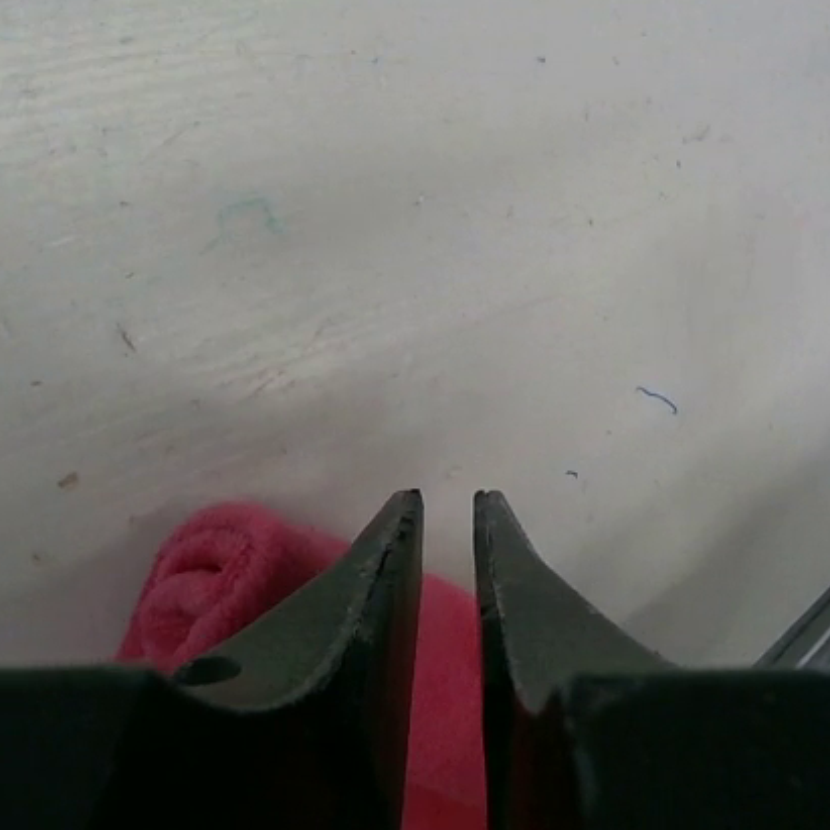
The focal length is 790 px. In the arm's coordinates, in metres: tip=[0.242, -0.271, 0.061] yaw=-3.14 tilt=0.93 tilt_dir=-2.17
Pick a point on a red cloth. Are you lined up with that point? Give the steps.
Red cloth: pixel (235, 560)
Where the gripper would land, going straight down: (325, 451)
Error right in the image ≈ -0.033 m
Error up in the image ≈ -0.012 m
Image right, in the arm's axes = (cos(yaw), sin(yaw)) = (cos(-3.14), sin(-3.14)) = (-1.000, -0.002)
Image up, in the arm's axes = (-sin(yaw), cos(yaw)) = (0.002, -1.000)
Move = error right * image right + error up * image up = -0.033 * (-1.000, -0.002) + (-0.012) * (0.002, -1.000) = (0.033, 0.012) m
Target = tip + move = (0.242, -0.271) + (0.033, 0.012) = (0.275, -0.259) m
Length of the move = sqrt(0.033^2 + 0.012^2) = 0.035 m
Lined up (within 0.02 m)? 0.035 >= 0.02, so no
